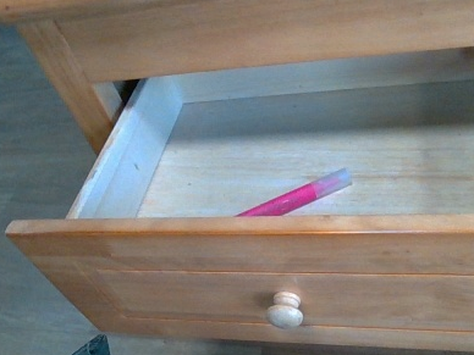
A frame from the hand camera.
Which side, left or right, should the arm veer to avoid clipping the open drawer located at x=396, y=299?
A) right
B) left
B)
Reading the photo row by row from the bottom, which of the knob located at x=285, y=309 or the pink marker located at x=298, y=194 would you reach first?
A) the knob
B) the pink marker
A)
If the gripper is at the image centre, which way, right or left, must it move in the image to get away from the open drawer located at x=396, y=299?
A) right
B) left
B)
